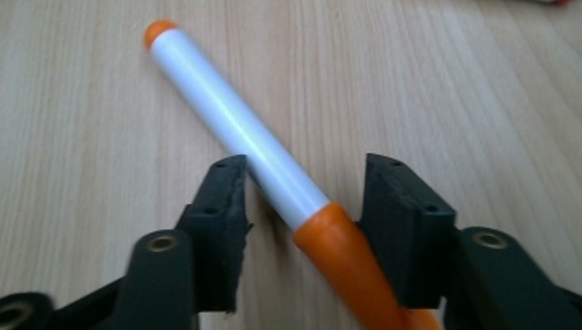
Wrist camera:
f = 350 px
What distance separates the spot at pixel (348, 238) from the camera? 3.3 inches
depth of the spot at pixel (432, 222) 2.6 inches
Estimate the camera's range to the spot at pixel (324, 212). 3.5 inches
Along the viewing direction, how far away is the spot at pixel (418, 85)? 4.9 inches
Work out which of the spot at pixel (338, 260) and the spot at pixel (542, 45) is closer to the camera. The spot at pixel (338, 260)
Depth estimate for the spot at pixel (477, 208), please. 4.4 inches
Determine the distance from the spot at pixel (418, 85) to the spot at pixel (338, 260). 2.9 inches
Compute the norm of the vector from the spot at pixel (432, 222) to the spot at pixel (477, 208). 2.2 inches
